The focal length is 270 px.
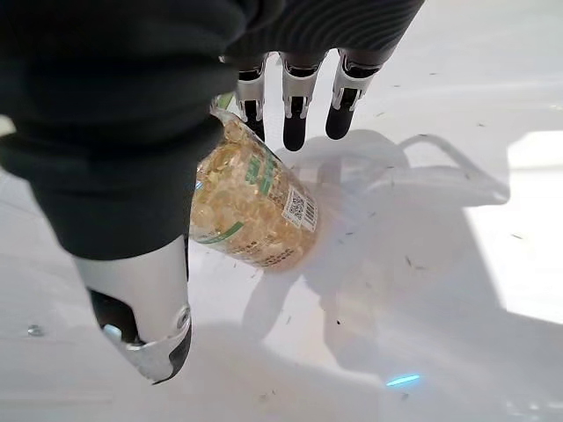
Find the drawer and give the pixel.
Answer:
(422,290)

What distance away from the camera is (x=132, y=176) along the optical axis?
53 mm

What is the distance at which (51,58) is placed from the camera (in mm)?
41

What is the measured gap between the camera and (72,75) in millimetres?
42

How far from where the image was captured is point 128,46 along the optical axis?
0.042 m

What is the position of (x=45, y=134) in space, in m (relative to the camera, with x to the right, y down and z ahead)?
(-0.042, -0.014, 0.048)

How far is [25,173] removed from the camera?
0.166 ft

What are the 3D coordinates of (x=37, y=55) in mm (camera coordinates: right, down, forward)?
(-36, -24, 40)

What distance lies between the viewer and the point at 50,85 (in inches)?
1.66

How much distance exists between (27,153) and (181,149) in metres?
0.026

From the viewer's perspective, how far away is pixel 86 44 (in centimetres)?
4.0

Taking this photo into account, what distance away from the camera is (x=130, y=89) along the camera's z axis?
1.76 inches
